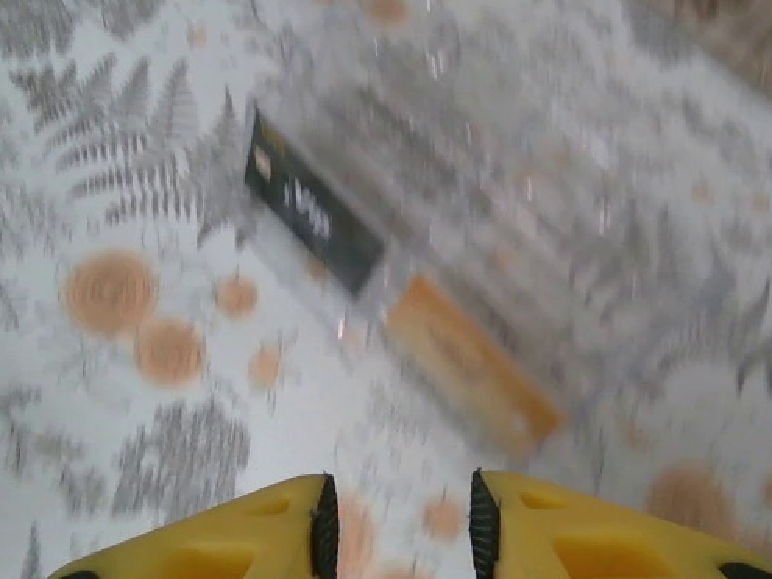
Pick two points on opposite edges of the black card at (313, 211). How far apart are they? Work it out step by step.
Physical size ≈ 8.6 cm
Opposite edges: (249, 143), (372, 274)
Size in pixels = √((372 - 249)² + (274 - 143)²) = 180 px
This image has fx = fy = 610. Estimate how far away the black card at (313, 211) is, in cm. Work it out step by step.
Distance = focal length × physical size / size in pixels = 610 × 8.6 / 180 = 29.1 cm
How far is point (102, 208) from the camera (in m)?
0.296
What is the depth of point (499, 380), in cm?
25.3
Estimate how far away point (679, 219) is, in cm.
35.7
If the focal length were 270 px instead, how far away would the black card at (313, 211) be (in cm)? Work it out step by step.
Distance = focal length × physical size / size in pixels = 270 × 8.6 / 180 = 12.9 cm
